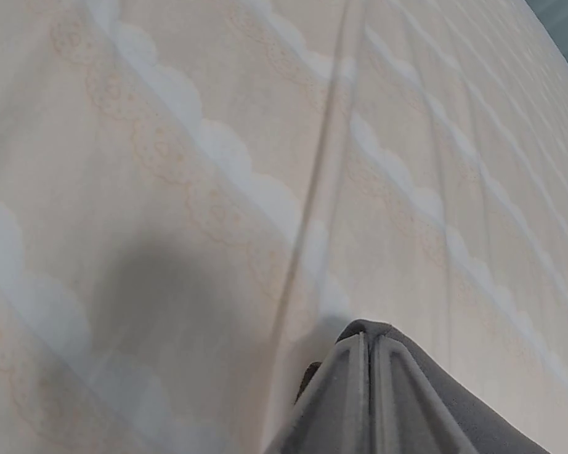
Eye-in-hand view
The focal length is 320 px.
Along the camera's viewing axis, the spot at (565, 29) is 804 millimeters out.
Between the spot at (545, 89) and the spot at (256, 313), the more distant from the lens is the spot at (545, 89).
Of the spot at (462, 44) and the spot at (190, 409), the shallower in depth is the spot at (190, 409).
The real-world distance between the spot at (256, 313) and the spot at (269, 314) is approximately 5 millimeters.
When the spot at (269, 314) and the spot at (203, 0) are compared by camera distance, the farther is the spot at (203, 0).
